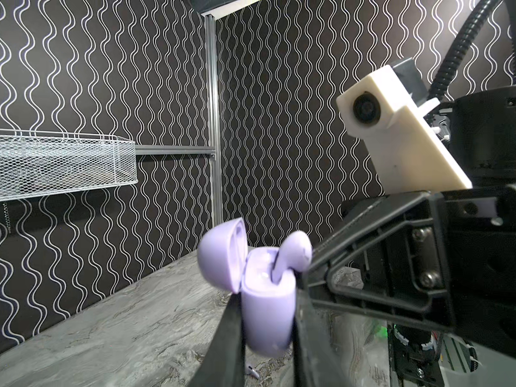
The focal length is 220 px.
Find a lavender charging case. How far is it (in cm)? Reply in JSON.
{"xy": [235, 270], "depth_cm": 7.9}
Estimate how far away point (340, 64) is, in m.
0.73
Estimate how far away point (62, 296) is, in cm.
55.6
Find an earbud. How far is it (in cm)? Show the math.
Location: (295, 249)
Endpoints: (278, 254), (309, 264)
Apparent span = √((309 − 278)² + (264 − 254)²) = 33 px
True span ≈ 1.3 cm
Depth = focal length × true span / apparent span = 220 × 1.3 / 33 = 8.7 cm
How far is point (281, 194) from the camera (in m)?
0.89
